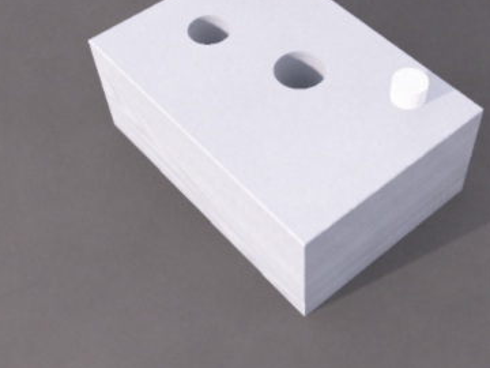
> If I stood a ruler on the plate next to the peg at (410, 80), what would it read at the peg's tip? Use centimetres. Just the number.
0.9
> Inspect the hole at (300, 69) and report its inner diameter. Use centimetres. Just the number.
2.4
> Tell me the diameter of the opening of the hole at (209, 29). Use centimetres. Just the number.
2.0
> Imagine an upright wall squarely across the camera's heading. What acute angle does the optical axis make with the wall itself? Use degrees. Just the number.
37
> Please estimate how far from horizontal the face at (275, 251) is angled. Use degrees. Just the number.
90
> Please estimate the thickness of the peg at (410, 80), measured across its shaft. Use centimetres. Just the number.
1.5
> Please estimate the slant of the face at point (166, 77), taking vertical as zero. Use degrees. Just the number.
90
